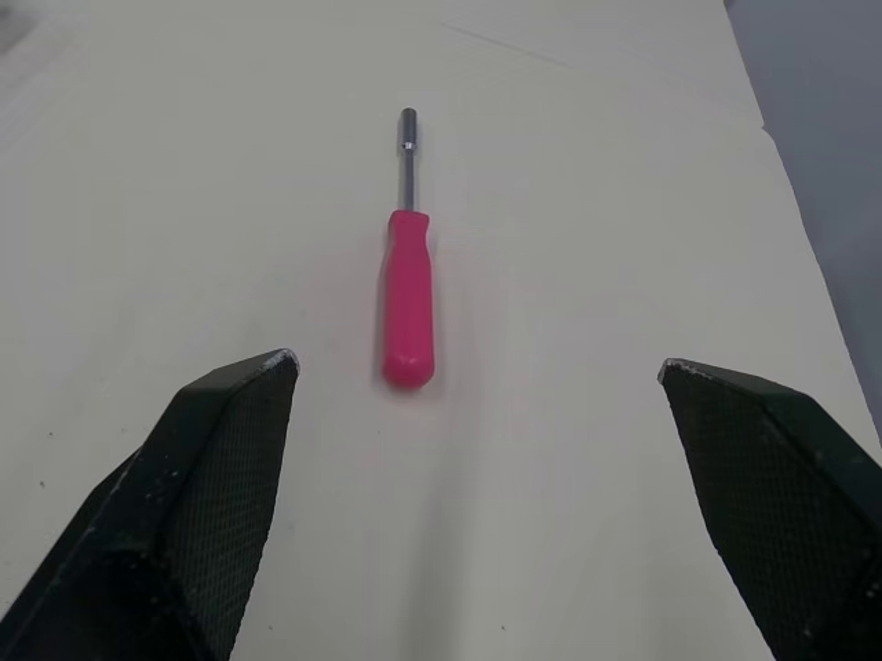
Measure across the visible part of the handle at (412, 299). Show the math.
True size ≈ 1.9 cm
Edge pixels: (385, 299), (432, 299)
Size in pixels = 432 - 385 = 47 px
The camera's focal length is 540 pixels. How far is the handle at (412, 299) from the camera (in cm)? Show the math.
Depth = focal length * true size / size in pixels = 540 * 1.9 / 47 = 21.8 cm
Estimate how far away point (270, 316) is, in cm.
21.5
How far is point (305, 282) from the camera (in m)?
0.227
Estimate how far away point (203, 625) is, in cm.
6.2
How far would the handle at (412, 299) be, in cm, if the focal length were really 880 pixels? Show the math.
Depth = focal length * true size / size in pixels = 880 * 1.9 / 47 = 35.6 cm
